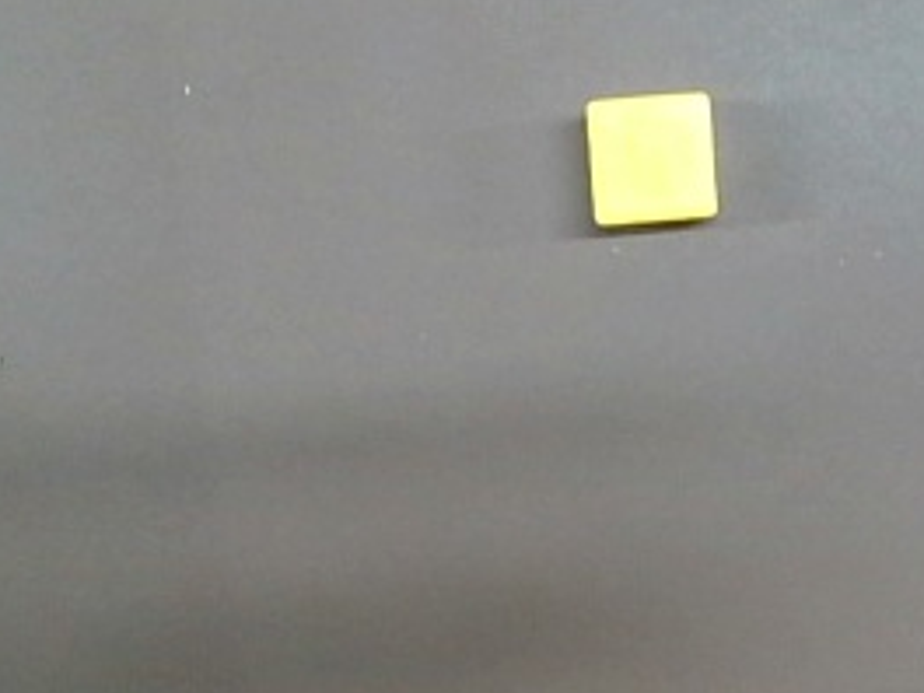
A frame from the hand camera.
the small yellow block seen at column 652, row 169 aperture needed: 4.8 cm
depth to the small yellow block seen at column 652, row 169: 55.2 cm
